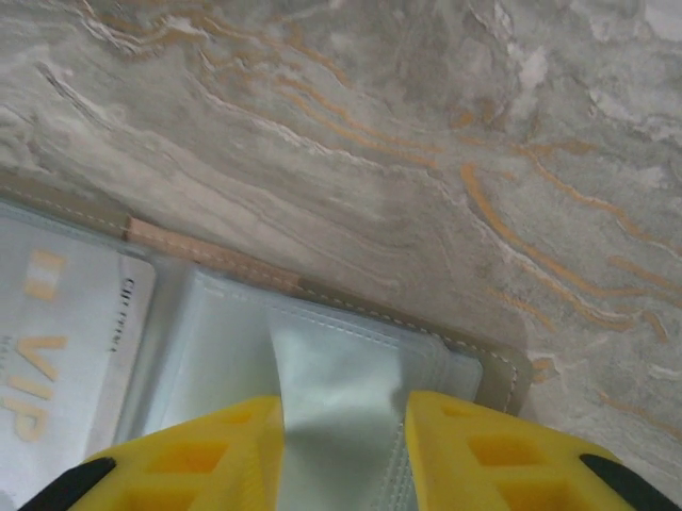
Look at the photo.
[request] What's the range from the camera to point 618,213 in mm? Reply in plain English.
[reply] Estimated at 95 mm.
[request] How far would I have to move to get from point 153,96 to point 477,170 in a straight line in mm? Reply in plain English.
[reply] It comes to 82 mm.
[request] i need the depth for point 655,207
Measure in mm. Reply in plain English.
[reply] It's 94 mm away.
